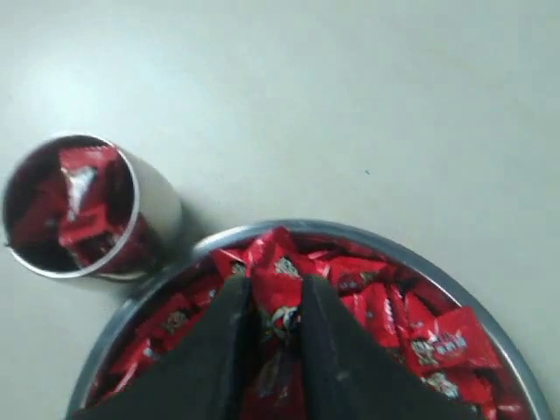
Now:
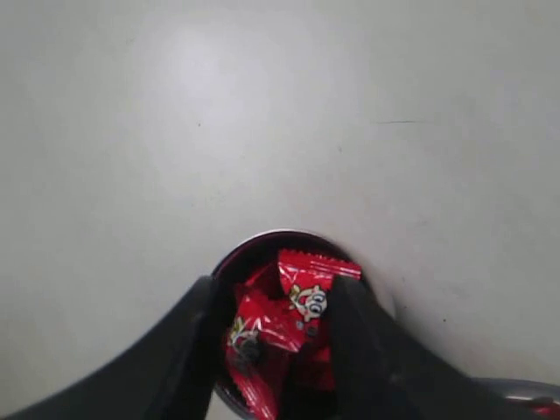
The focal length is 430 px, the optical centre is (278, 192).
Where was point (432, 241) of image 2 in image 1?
[213, 157]
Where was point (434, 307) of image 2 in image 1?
[220, 203]
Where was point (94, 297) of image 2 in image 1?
out of view
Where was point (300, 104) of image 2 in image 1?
[101, 71]
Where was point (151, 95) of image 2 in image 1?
out of view
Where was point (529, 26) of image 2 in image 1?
out of view
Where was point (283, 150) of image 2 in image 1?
[91, 110]
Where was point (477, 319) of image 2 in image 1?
[249, 204]
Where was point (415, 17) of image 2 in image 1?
out of view
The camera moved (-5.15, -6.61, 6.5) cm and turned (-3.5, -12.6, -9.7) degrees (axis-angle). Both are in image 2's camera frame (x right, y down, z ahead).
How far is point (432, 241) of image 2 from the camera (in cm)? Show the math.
In image 1: (213, 157)
Lens distortion: small
With the camera's turn undone = (213, 157) rotated by (3.5, 12.6, 9.7) degrees = (317, 128)
Parallax in x = 317 - 432 = -115 px
Pixels from centre = 317 - 278 = 39 px
Depth = (focal length * move right - pixels from centre * move ahead) / parallax = (430 * (-5.15) - 39 * 6.5) / (-115) = (-2214.5 - 253.5) / (-115) = -2468 / (-115) = 21.5 cm
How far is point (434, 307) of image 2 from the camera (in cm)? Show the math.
In image 1: (220, 203)
Lens distortion: small
With the camera's turn undone = (220, 203) rotated by (3.5, 12.6, 9.7) degrees = (316, 175)
Parallax in y = 175 - 307 = -132 px
Pixels from centre = 175 - 192 = -17 px
Depth = (focal length * move down - pixels from centre * move ahead) / parallax = (430 * (-6.61) - (-17) * 6.5) / (-132) = (-2842.3 - (-110.5)) / (-132) = -2731.8 / (-132) = 20.7 cm
